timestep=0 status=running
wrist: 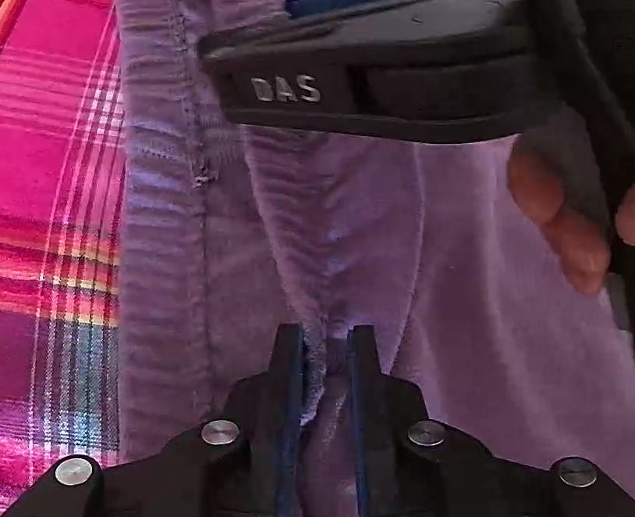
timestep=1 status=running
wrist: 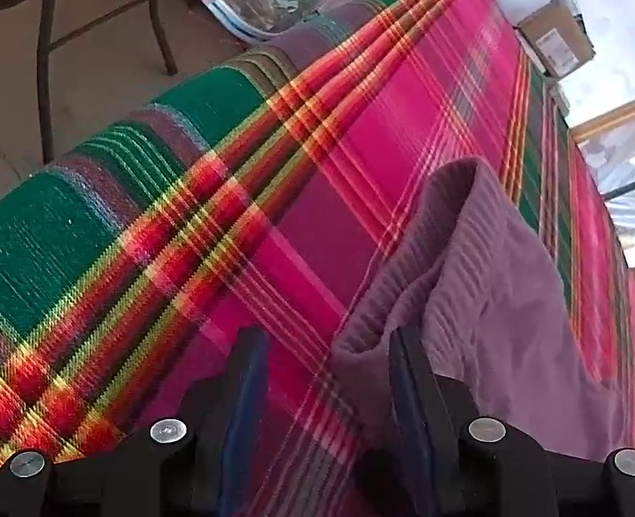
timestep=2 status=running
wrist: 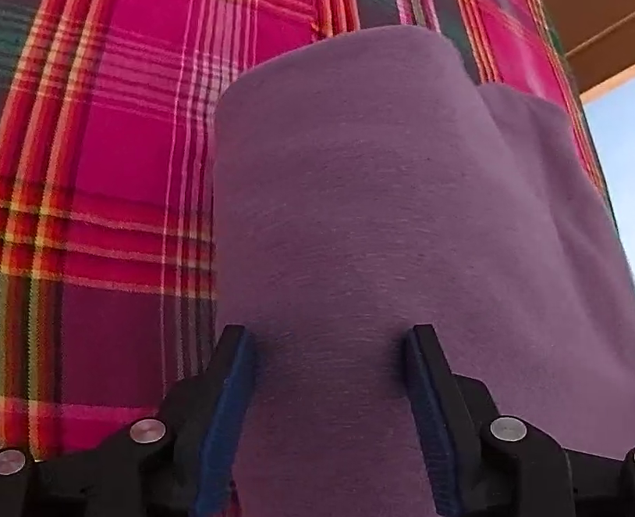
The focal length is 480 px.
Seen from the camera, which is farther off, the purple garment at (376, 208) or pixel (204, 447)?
purple garment at (376, 208)

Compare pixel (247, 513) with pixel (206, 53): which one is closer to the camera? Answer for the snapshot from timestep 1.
pixel (247, 513)

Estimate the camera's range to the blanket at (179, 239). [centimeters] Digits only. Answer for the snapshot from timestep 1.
13

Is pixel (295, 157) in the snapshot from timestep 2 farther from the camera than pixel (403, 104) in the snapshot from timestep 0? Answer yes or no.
yes

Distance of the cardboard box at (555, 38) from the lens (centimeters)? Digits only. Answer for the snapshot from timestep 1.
114

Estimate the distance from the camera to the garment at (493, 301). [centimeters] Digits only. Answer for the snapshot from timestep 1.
19

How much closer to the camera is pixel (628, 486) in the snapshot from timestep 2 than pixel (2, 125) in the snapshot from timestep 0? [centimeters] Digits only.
7

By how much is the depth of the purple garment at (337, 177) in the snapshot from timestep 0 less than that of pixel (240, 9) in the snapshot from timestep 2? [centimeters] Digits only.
4

